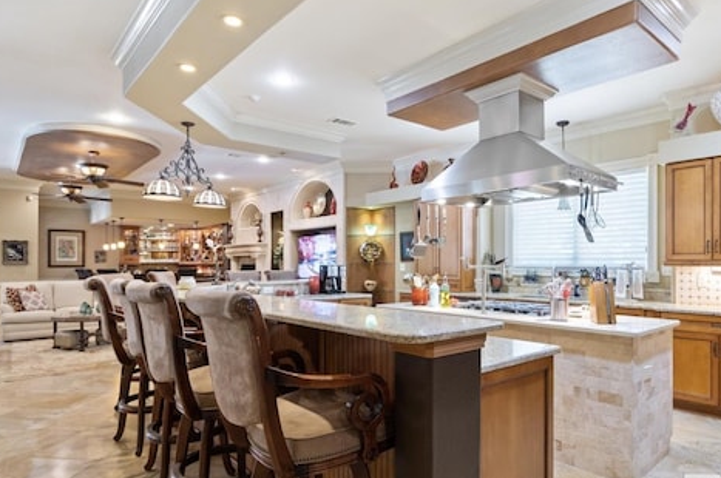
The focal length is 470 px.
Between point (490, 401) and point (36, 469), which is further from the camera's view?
point (36, 469)

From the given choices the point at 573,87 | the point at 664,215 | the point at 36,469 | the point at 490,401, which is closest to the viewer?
the point at 490,401

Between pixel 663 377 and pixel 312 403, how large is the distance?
93.4 inches

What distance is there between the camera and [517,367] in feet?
6.15

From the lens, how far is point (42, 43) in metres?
3.51

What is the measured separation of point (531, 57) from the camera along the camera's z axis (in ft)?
10.0

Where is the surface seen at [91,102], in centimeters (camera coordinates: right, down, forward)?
(-253, -128, 470)

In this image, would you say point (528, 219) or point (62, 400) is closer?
point (62, 400)

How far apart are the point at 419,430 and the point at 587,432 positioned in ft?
5.82

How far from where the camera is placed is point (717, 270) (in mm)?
4155

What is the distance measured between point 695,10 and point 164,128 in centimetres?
498

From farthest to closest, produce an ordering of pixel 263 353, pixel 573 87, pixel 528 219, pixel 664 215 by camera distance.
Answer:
pixel 528 219 → pixel 664 215 → pixel 573 87 → pixel 263 353

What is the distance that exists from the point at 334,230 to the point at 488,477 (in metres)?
6.34

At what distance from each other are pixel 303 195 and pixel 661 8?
6.44 m

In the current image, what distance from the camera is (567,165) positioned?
3.01 metres

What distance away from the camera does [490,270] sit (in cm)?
565

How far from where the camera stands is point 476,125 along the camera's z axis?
5.32 meters

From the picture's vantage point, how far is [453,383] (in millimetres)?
1516

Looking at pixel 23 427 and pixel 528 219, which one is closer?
pixel 23 427

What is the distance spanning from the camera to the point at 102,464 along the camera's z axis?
9.60 ft

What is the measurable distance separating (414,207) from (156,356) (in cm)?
497

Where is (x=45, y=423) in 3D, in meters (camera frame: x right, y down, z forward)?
(-2.50, 1.48, 3.77)

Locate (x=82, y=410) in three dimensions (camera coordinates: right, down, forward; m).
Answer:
(-2.40, 1.50, 4.08)
